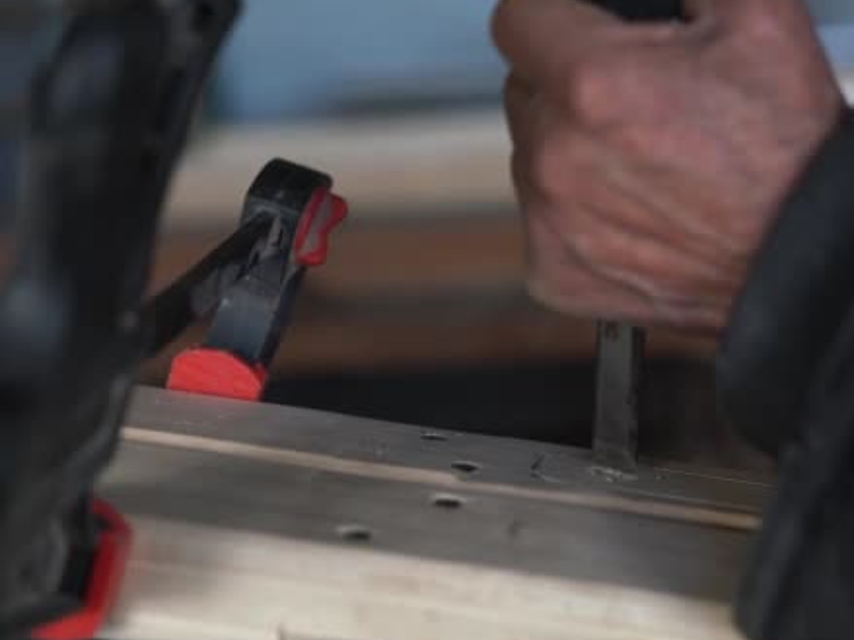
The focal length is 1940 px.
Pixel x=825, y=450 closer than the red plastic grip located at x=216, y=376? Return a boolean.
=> true
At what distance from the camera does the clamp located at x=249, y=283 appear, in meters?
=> 0.663 m
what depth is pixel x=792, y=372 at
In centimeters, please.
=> 52.7 cm
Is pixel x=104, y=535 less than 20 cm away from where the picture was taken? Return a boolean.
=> false
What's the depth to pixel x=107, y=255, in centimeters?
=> 46.0 cm
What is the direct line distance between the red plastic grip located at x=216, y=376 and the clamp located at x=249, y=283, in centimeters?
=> 3.4 cm
